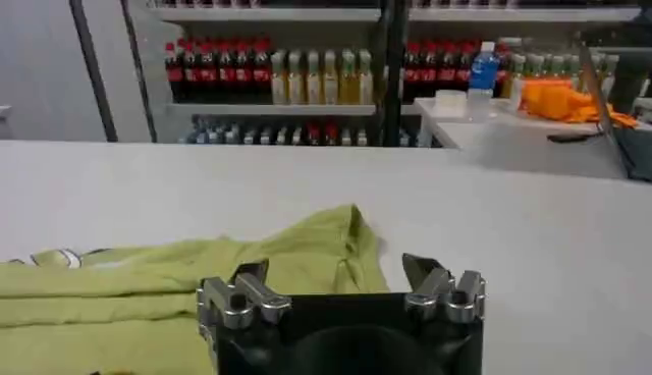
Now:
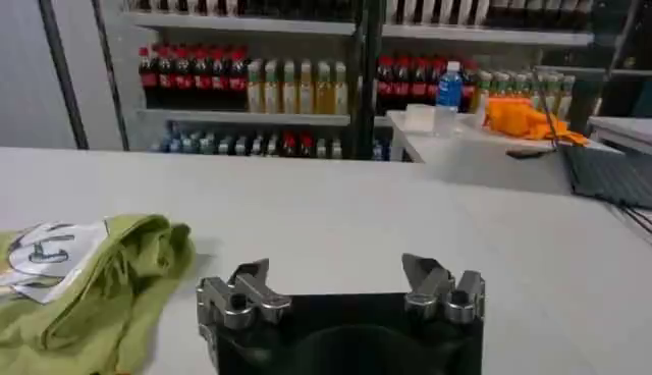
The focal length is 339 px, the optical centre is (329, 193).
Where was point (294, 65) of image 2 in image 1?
[318, 55]
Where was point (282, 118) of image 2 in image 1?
[306, 109]
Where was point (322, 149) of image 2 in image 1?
[347, 139]
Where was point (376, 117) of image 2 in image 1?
[403, 106]
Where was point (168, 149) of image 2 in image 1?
[194, 142]
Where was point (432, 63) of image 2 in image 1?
[461, 47]
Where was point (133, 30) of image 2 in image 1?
[160, 26]
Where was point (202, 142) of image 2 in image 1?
[227, 135]
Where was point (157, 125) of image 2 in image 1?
[184, 120]
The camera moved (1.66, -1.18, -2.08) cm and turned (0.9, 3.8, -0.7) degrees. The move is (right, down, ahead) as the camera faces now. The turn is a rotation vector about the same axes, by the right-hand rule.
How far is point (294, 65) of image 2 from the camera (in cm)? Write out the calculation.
Match in image 1: (318, 55)
Lens distortion: small
Corrected for the turn = (318, 55) rotated by (-0.9, -3.8, 0.7) degrees = (297, 60)
Disparity in y = 60 − 65 = -5 px, too small to triangulate
Depth by eye ≈ 139.8 cm
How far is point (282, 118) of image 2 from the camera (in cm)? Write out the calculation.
Match in image 1: (306, 109)
Lens distortion: small
Corrected for the turn = (306, 109) rotated by (-0.9, -3.8, 0.7) degrees = (284, 114)
Disparity in y = 114 − 118 = -4 px, too small to triangulate
Depth by eye ≈ 140.2 cm
